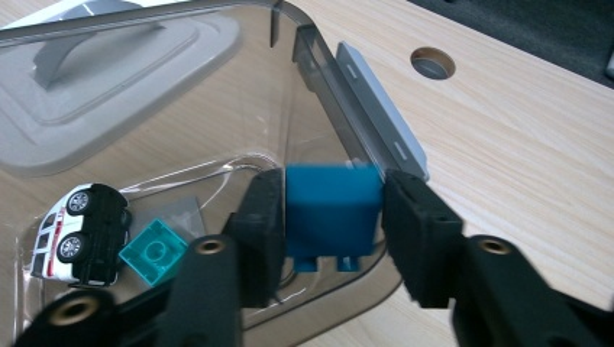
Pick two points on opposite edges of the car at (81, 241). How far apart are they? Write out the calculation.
Actual size: about 6.1 cm
Opposite edges: (71, 285), (96, 184)
Size in the image = sqrt((96 - 71)^2 + (285 - 184)^2) = 104 px
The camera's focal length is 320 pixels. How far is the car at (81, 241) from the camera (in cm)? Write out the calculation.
Depth = focal length * actual size / size in the image = 320 * 6.1 / 104 = 18.8 cm
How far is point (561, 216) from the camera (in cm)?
26.5
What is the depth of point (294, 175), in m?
0.099
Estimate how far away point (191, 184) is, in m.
0.252
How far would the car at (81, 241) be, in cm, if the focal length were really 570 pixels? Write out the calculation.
Depth = focal length * actual size / size in the image = 570 * 6.1 / 104 = 33.4 cm
